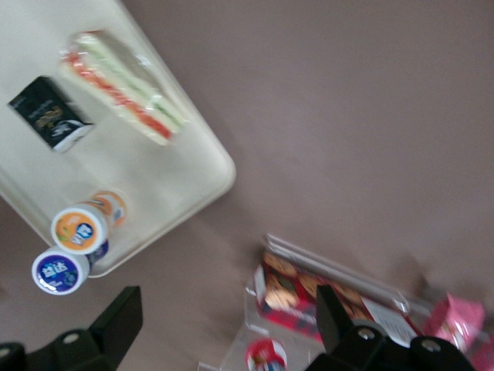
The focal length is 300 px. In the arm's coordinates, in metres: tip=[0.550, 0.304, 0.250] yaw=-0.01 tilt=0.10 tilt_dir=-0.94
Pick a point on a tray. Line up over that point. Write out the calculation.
Tray: pixel (165, 183)
Spot straight below the gripper: (232, 186)
Offset right in the picture: about -0.089 m
Offset up in the picture: about 0.008 m
Picture right, in the arm's axes = (cos(yaw), sin(yaw)) = (cos(-0.01), sin(-0.01)) = (1.000, -0.010)
Picture up, in the arm's axes = (-sin(yaw), cos(yaw)) = (0.010, 1.000)
Move = offset right * picture right + offset up * picture up = -0.089 * (1.000, -0.010) + 0.008 * (0.010, 1.000) = (-0.089, 0.009) m
New position = tip + move = (0.550, 0.304) + (-0.089, 0.009) = (0.461, 0.313) m
Distance to move = sqrt((-0.089)^2 + 0.009^2) = 0.089 m
Lined up to begin with (within 0.02 m)? 0.089 >= 0.02, so no
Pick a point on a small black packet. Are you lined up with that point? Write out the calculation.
Small black packet: pixel (42, 103)
Spot straight below the gripper: (232, 186)
Offset right in the picture: about -0.217 m
Offset up in the picture: about 0.112 m
Picture right, in the arm's axes = (cos(yaw), sin(yaw)) = (cos(-0.01), sin(-0.01)) = (1.000, -0.010)
Picture up, in the arm's axes = (-sin(yaw), cos(yaw)) = (0.010, 1.000)
Move = offset right * picture right + offset up * picture up = -0.217 * (1.000, -0.010) + 0.112 * (0.010, 1.000) = (-0.216, 0.114) m
New position = tip + move = (0.550, 0.304) + (-0.216, 0.114) = (0.334, 0.418) m
Distance to move = sqrt((-0.216)^2 + 0.114^2) = 0.244 m
Lined up (within 0.02 m)? 0.244 >= 0.02, so no
